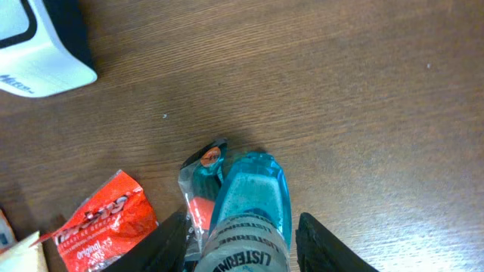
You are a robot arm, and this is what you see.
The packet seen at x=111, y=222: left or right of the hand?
left
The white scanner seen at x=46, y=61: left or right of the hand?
left
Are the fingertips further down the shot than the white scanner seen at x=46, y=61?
yes
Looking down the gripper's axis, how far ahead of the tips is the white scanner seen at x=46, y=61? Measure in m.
0.149 m
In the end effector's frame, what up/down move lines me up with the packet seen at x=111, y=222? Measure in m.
down: 0.091 m
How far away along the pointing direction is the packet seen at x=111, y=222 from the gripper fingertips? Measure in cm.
9.4 cm
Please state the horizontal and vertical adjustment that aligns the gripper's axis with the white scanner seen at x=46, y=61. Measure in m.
left: 0.172 m / up: 0.041 m
